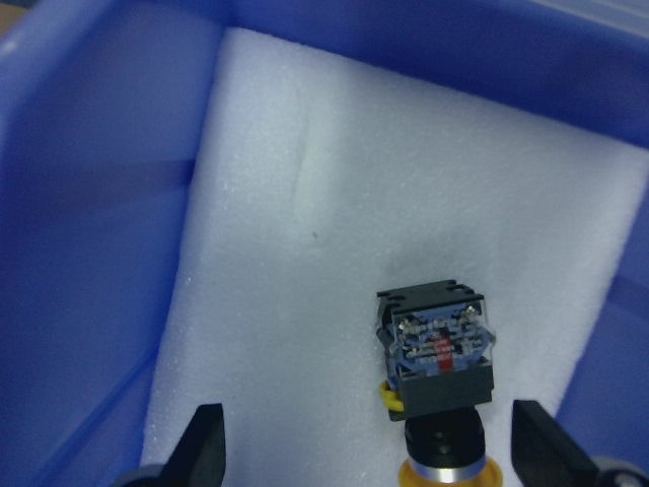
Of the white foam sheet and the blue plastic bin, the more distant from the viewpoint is the white foam sheet.
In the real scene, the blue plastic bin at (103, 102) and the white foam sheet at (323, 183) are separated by 0.10 m, point to point.
